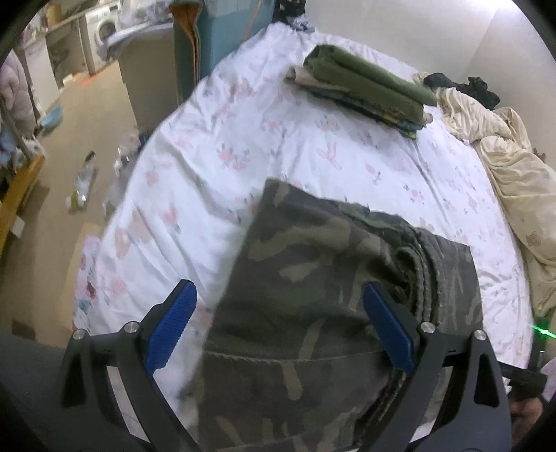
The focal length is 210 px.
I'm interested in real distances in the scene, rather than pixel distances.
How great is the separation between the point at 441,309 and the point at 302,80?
44.3 cm

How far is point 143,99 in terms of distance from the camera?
58.4cm

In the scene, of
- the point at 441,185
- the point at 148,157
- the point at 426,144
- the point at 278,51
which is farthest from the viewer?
the point at 278,51

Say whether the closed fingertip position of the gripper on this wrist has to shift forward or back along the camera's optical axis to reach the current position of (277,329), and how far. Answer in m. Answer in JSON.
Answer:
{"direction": "forward", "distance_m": 0.024}

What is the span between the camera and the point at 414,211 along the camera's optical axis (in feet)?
1.042

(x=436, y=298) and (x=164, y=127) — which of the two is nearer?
(x=436, y=298)

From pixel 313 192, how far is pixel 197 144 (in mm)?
178

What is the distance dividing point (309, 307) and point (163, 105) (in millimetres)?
796

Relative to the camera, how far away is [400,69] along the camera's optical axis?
0.837 metres

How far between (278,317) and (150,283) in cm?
12.6

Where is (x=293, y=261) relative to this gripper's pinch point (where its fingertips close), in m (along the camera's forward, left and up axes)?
(0.045, -0.012, 0.003)

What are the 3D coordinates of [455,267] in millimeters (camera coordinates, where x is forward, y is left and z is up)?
(251, -282, -71)

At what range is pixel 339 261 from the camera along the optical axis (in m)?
0.180

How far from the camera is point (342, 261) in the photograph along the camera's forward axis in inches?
7.07

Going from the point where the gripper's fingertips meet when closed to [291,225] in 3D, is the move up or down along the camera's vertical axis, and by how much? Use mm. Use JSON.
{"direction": "up", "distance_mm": 33}

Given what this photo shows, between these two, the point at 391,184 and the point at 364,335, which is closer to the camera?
the point at 364,335

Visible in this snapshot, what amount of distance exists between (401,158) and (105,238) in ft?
1.683

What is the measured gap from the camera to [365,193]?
0.308 metres

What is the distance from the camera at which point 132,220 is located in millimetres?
202

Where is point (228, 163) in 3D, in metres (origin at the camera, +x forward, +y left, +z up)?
(0.274, 0.067, 0.079)

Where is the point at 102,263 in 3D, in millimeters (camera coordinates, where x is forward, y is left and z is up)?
(163, 183, -42)

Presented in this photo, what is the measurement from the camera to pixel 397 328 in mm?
72

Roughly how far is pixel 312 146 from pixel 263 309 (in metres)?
0.263

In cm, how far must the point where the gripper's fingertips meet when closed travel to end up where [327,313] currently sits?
6.2

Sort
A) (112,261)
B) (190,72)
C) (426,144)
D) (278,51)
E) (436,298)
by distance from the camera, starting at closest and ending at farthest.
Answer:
(436,298)
(112,261)
(190,72)
(426,144)
(278,51)

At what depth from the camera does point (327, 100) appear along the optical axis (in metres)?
0.400

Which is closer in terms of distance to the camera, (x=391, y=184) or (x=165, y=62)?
(x=391, y=184)
